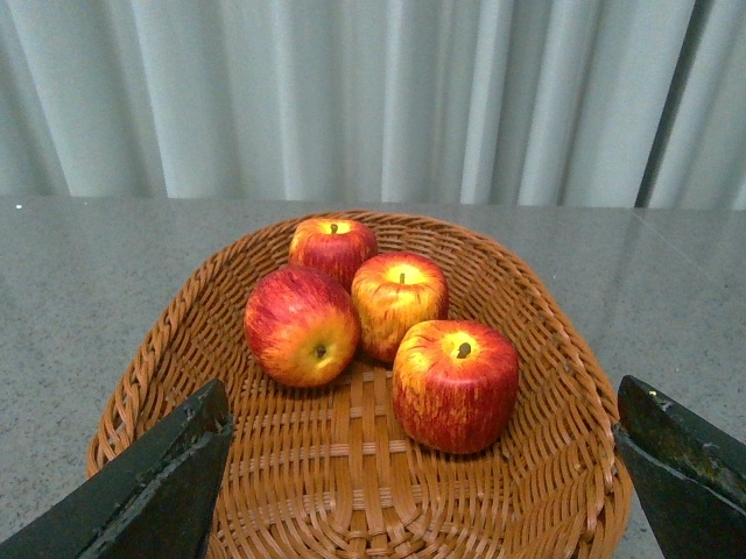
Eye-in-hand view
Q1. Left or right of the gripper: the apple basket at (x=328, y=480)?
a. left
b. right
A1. a. left

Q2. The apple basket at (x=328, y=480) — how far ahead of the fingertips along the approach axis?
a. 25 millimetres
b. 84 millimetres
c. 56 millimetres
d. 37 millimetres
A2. b. 84 millimetres

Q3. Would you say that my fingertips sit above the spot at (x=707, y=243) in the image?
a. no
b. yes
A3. a. no

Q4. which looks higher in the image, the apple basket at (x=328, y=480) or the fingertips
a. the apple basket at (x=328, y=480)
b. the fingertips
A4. b. the fingertips

